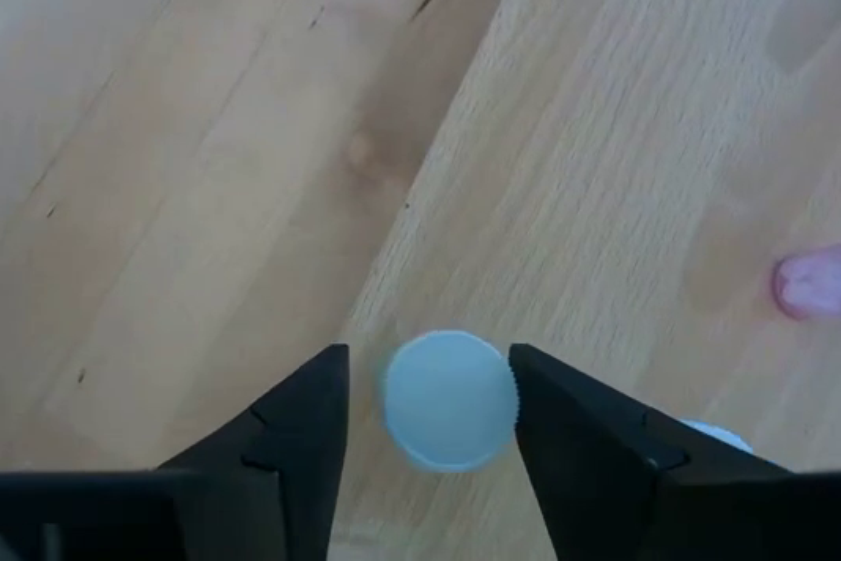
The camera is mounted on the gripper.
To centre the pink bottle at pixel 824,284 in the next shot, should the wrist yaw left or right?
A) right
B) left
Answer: A) right
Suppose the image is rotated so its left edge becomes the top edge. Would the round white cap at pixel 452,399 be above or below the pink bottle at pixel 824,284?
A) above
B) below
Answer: A) above
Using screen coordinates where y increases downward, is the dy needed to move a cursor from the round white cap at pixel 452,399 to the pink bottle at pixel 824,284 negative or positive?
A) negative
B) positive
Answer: A) negative
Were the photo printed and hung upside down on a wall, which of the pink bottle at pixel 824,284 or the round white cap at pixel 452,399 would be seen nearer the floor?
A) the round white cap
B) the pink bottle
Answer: B) the pink bottle
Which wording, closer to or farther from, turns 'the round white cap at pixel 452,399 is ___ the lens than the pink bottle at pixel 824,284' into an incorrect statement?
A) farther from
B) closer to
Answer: A) farther from
